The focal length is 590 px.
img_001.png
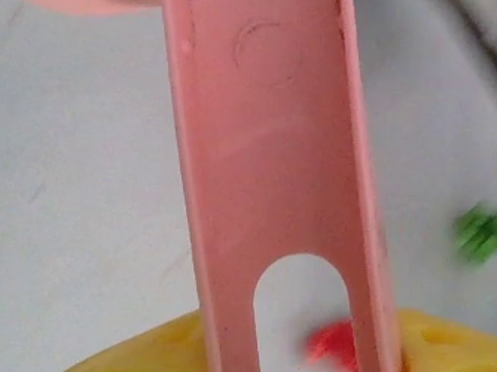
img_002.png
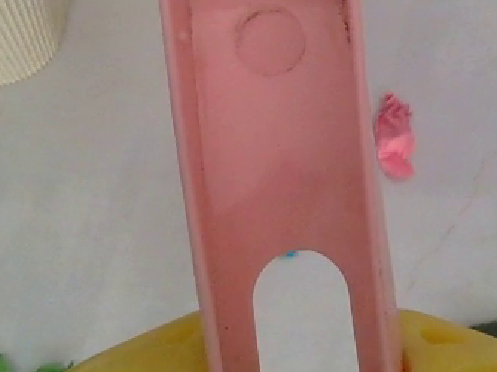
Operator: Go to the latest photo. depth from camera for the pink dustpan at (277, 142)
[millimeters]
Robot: Around 79 millimeters.
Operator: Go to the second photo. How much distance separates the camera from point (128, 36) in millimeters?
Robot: Around 513 millimeters.
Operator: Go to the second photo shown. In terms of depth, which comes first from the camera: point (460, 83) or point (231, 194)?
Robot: The nearer one is point (231, 194).
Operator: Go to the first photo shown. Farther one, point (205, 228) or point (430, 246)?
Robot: Point (430, 246) is further away.
